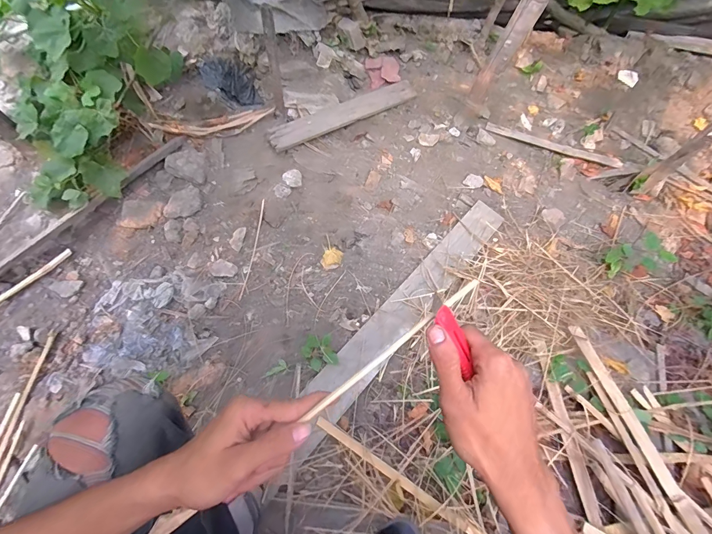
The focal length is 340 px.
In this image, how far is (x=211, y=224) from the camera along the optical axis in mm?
1036

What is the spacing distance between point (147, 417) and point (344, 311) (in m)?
0.622

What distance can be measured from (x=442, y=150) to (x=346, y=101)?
0.382m

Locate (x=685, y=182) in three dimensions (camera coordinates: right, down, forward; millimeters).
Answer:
(1133, -291, 1185)

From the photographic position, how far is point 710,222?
115.0 centimetres

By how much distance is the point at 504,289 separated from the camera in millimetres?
954

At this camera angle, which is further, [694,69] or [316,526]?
[694,69]

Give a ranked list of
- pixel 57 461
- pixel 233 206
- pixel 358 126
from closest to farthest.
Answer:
1. pixel 57 461
2. pixel 233 206
3. pixel 358 126

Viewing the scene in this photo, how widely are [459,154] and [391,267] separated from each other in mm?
513

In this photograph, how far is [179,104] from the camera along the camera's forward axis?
1.172 meters

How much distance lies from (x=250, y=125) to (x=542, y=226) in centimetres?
103.0

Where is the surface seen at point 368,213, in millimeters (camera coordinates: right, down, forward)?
(40, -171, 1095)

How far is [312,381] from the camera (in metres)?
0.832

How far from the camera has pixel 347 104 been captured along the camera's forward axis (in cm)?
122.5

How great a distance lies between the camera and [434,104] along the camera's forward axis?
1289 mm

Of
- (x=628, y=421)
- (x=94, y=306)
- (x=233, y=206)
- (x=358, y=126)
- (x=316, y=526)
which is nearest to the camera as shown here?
(x=316, y=526)

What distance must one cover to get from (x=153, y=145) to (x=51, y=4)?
382 mm

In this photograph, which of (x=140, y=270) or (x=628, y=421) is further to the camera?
(x=140, y=270)

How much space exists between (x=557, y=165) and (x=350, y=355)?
3.263ft

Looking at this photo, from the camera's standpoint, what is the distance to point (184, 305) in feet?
3.003

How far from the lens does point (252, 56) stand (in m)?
1.217

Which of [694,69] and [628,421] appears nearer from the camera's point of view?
[628,421]

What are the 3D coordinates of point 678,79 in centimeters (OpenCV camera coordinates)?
(121.5, -70.5, 129.7)
